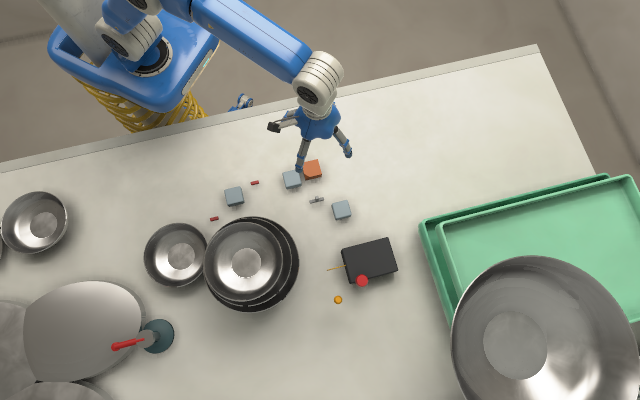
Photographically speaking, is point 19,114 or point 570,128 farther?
point 19,114

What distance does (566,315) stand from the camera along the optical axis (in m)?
0.932

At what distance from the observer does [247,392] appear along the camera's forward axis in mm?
1047

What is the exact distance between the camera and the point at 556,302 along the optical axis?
938mm

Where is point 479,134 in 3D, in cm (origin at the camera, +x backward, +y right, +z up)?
(-125.6, 51.4, 21.1)

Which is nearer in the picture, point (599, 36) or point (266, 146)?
point (266, 146)

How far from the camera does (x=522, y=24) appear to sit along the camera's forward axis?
2380mm

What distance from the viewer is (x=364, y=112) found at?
1.266 m

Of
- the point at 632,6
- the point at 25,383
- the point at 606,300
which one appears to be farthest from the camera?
the point at 632,6

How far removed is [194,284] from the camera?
111.4cm

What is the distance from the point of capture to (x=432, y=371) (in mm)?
1072

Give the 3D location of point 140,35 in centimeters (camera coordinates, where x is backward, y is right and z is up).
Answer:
(-92.4, -42.5, 39.0)

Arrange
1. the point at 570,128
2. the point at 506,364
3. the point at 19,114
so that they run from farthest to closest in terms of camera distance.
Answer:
the point at 19,114 > the point at 570,128 > the point at 506,364

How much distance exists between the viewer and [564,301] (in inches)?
36.70

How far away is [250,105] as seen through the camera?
1957 mm

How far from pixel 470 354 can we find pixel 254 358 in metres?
0.559

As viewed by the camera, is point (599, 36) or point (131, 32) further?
point (599, 36)

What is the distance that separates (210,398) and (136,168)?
70.1 cm

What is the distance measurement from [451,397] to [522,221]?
1.690 ft

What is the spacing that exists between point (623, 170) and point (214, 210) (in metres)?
2.232

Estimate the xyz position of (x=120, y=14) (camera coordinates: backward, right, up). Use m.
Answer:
(-0.803, -0.411, 0.382)

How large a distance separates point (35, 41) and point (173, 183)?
183.3cm

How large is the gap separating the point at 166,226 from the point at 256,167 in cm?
31.4
